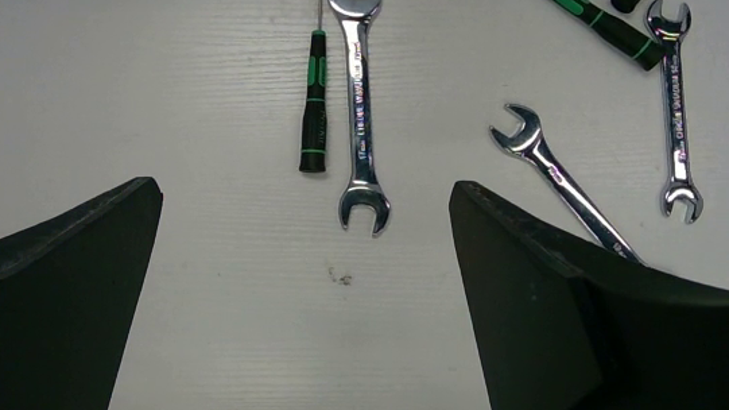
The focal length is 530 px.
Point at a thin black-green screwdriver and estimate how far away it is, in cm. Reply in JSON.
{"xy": [613, 28], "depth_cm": 34.2}
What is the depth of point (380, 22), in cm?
36.5
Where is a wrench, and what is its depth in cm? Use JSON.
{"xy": [670, 31], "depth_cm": 34.9}
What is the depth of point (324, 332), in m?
0.34
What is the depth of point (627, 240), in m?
0.33
